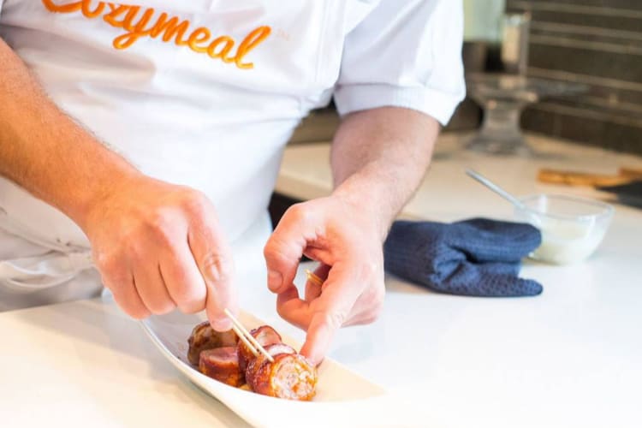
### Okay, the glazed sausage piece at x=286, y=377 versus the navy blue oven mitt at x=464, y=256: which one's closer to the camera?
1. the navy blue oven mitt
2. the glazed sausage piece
2

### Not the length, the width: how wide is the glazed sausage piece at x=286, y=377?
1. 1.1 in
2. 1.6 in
2

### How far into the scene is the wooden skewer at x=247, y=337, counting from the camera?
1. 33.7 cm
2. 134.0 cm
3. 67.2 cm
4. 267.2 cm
2

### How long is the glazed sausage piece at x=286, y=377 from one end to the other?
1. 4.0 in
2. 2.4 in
2

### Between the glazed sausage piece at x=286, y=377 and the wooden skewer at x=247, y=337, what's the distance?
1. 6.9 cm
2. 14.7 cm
1

